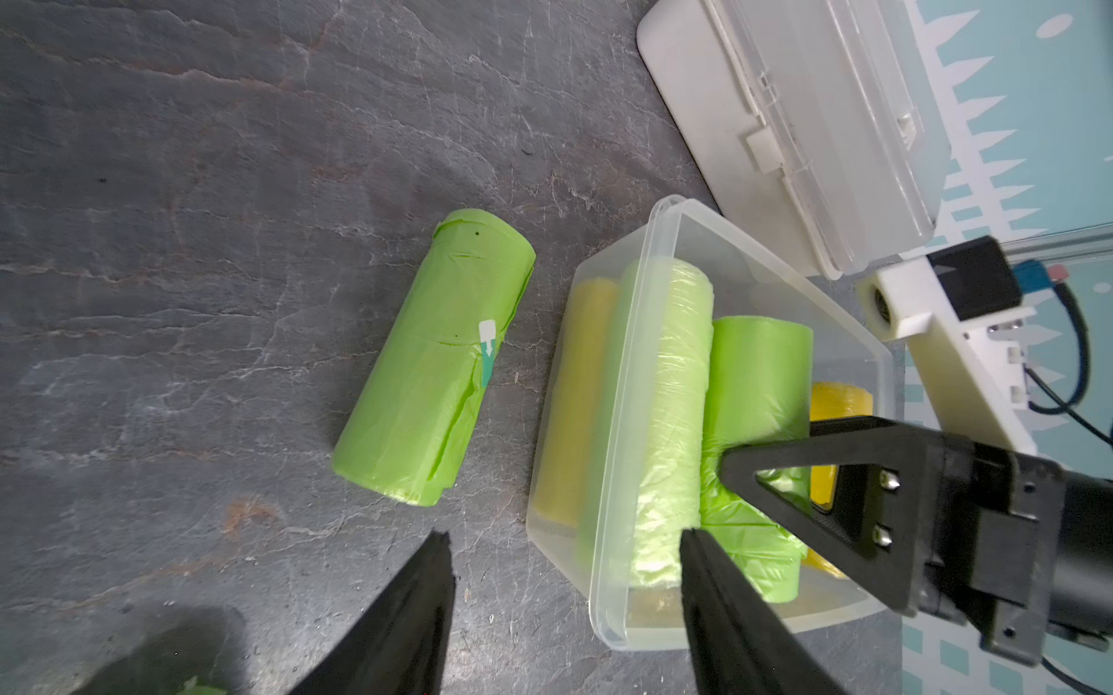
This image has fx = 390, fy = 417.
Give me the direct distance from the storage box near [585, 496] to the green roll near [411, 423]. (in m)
Around 0.081 metres.
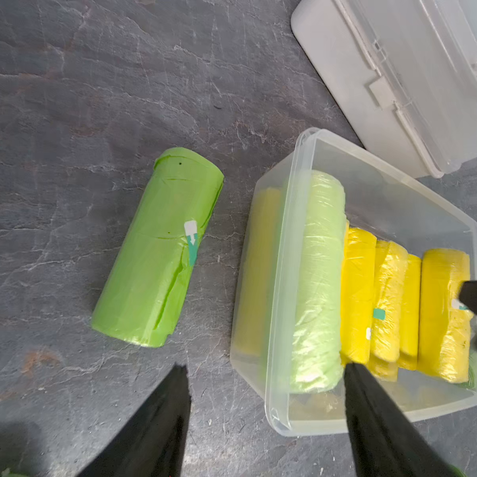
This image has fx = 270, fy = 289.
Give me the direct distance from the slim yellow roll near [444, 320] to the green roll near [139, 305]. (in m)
Around 0.316 metres.
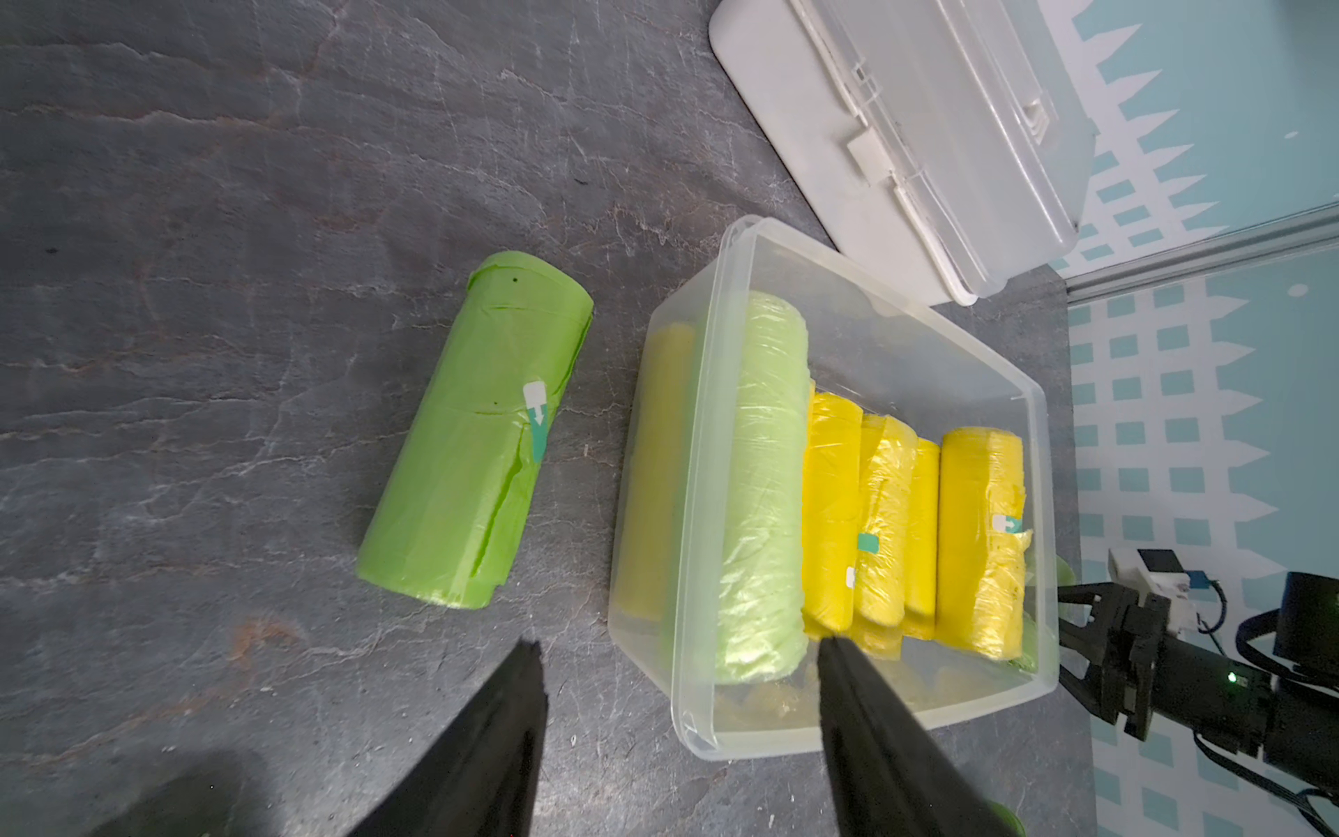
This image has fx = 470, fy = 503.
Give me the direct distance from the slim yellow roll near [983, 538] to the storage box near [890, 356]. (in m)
Around 0.127 metres.
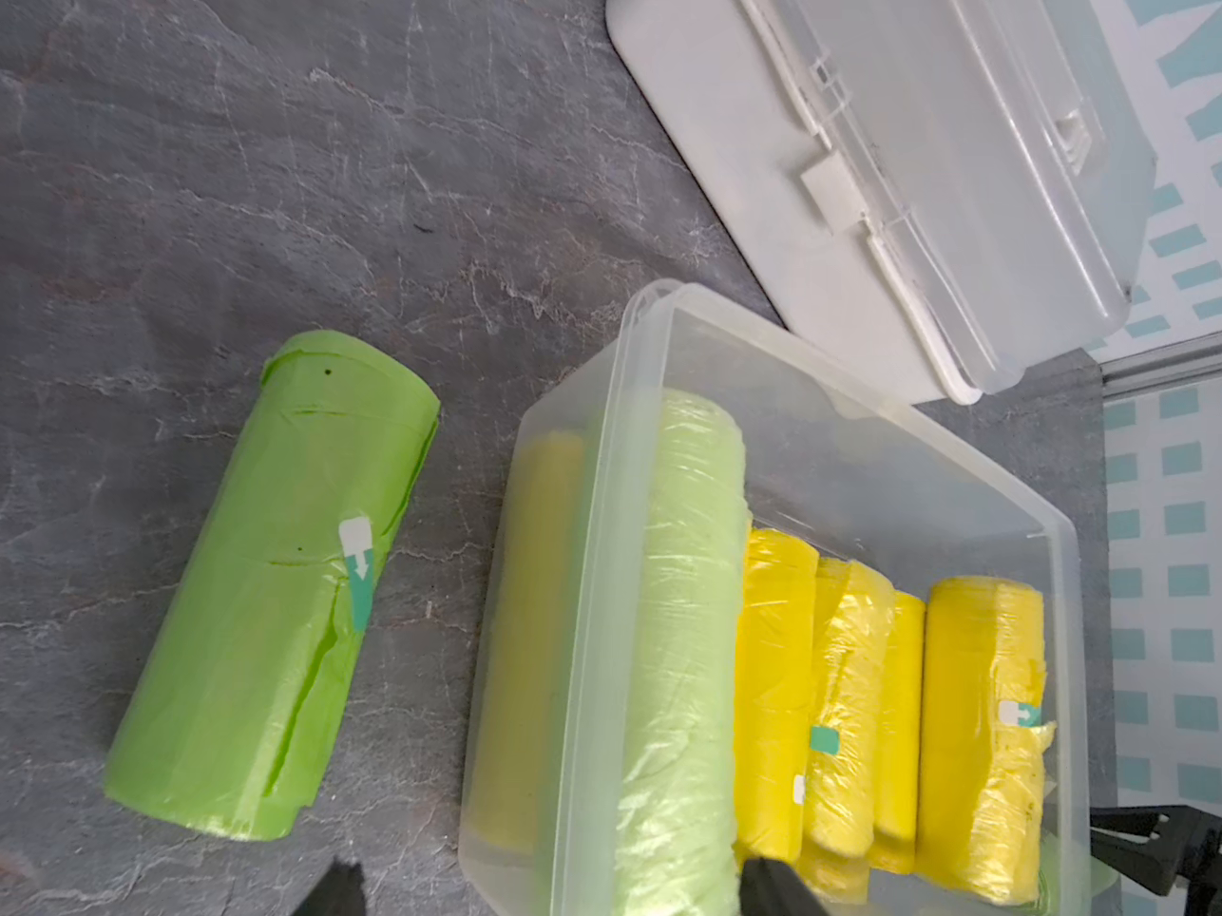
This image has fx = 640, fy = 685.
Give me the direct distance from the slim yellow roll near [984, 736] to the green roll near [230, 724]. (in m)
Around 0.317 metres.
